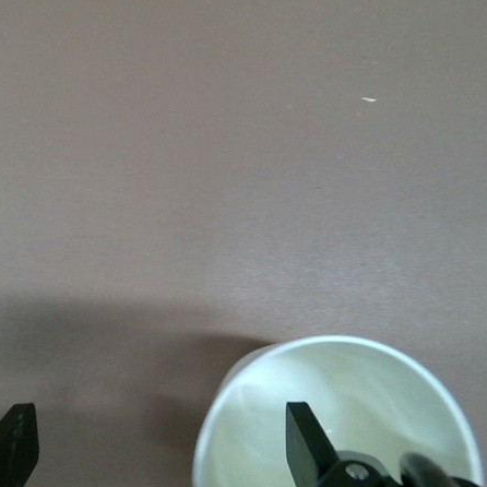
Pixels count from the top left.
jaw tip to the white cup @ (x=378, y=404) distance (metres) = 0.09
